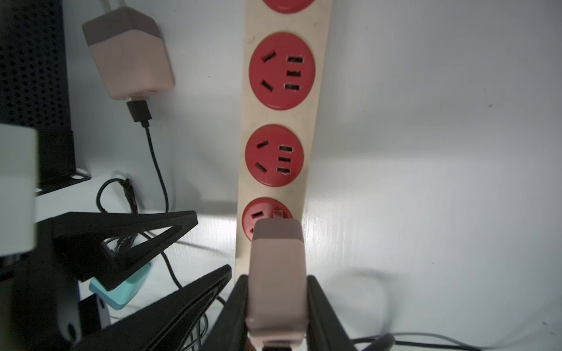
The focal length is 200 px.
> Depth of the point at 498,332 from the viewer in centimeters? Number only.
15.8
> distance from the point at 255,229 to the point at 498,332 in centimeters? Number only.
21.6
> What depth does the camera see the point at 255,229 at in centimeters? Number only.
10.7
> Okay, the point at 396,74 versus the point at 87,175: which one's closer to the camera?
point at 396,74
